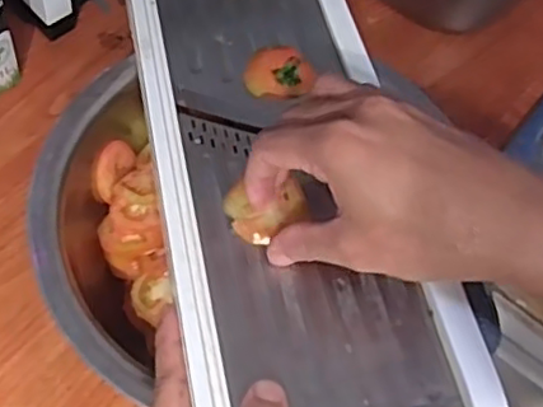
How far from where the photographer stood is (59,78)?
24.10 inches

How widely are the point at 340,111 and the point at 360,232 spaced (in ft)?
0.182

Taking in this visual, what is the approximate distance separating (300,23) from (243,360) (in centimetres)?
23.0

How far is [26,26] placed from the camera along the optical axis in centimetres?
61.7

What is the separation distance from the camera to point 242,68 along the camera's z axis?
460 mm

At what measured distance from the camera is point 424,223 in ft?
1.063

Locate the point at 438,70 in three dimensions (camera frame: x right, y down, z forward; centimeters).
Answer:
(14.0, -11.5, 65.0)

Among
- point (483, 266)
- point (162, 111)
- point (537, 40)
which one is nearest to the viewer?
point (483, 266)

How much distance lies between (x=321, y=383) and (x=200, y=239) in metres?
0.092

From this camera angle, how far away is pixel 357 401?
14.28 inches

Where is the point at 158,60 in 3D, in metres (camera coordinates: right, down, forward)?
(-0.070, -0.089, 0.449)

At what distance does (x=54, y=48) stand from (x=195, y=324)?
355 millimetres

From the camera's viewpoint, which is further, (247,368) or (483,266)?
(247,368)

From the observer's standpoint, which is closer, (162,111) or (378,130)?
(378,130)

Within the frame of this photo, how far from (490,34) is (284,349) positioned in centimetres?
42.2

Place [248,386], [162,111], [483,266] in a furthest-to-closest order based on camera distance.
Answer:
[162,111] > [248,386] > [483,266]

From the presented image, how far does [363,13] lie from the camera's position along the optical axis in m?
0.665

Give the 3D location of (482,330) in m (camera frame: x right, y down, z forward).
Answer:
(0.099, 0.059, 0.381)

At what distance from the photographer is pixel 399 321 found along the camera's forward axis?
0.389 m

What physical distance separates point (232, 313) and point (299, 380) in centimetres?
4.5

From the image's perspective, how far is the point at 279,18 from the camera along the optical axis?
0.487 m

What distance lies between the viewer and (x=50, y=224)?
0.431m
